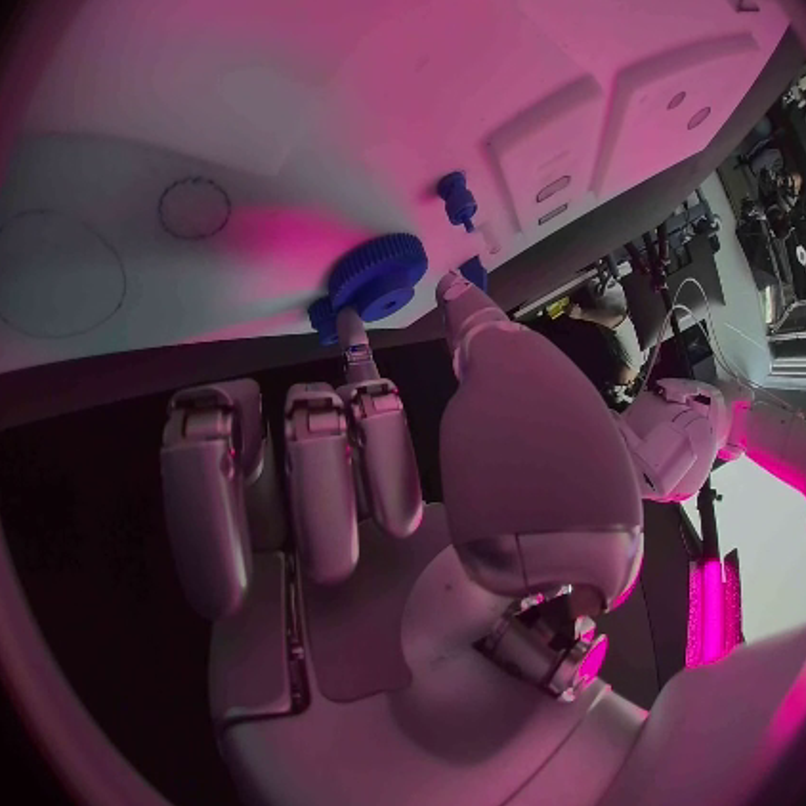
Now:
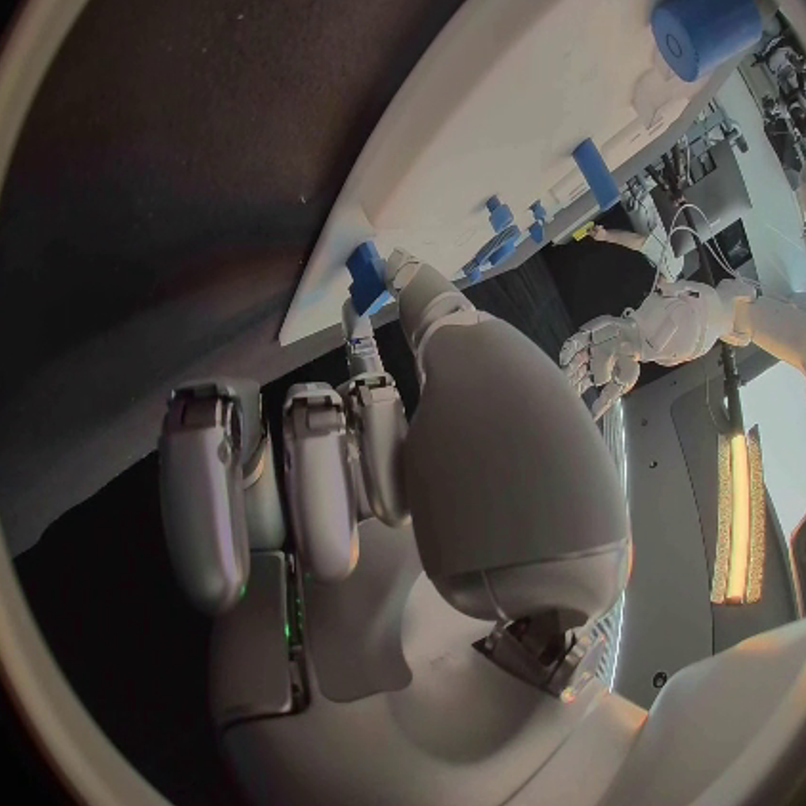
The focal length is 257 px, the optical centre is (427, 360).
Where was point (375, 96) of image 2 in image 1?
out of view
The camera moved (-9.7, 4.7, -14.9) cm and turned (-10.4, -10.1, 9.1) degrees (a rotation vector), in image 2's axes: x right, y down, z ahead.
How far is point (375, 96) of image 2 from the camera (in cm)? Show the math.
In image 1: out of view, so can't triangulate
Depth by eye ~ 6.1 cm
